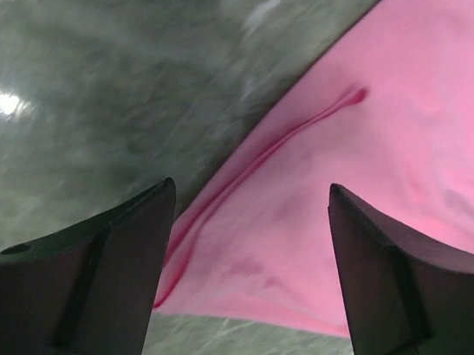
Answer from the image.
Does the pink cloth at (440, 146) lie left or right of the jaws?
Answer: right
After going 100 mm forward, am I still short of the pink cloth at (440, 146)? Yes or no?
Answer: no
